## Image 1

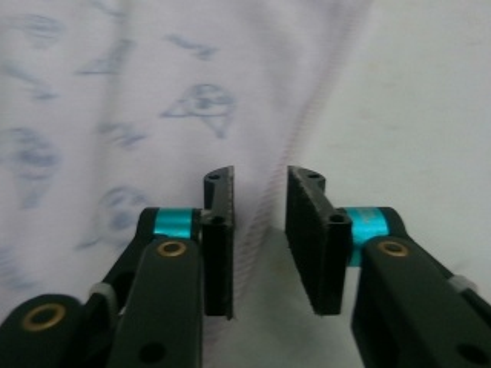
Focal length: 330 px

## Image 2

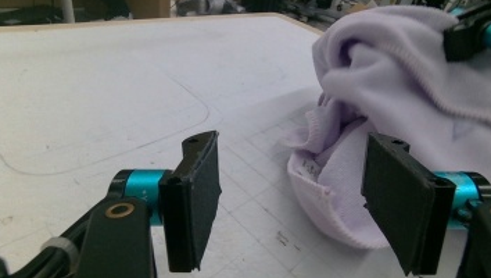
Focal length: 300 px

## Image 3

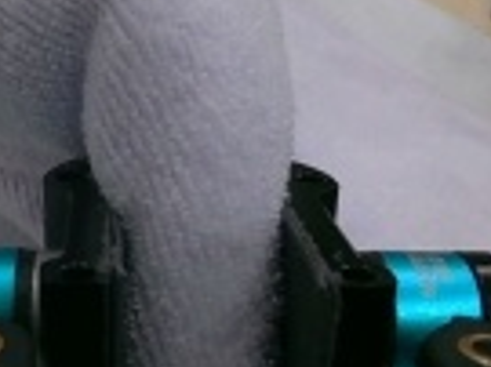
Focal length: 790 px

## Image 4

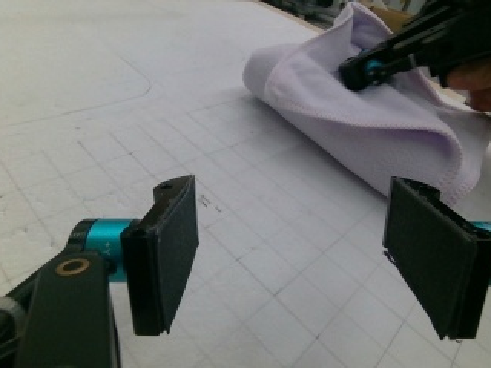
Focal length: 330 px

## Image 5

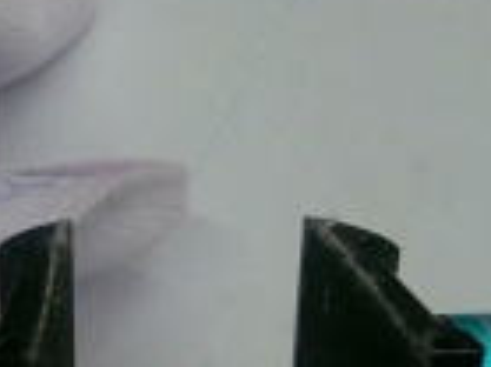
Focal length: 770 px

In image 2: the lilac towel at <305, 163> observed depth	8.2 inches
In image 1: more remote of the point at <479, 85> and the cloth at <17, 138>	the point at <479, 85>
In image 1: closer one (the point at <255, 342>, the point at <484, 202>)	the point at <255, 342>
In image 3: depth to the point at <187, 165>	3.3 inches
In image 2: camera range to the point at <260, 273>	5.8 inches
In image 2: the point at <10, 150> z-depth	7.4 inches
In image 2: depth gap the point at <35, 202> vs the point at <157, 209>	3.5 inches
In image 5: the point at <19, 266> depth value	3.5 inches
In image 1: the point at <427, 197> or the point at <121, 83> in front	the point at <427, 197>
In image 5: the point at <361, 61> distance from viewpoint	11.0 inches
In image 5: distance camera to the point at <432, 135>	10.1 inches
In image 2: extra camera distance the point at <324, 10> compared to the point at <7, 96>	117.9 inches
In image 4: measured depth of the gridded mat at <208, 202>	7.1 inches
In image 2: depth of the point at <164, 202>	2.8 inches
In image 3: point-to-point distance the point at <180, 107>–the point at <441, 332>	1.3 inches
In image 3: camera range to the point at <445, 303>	3.3 inches
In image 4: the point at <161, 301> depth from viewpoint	2.8 inches
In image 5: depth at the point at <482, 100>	10.7 inches
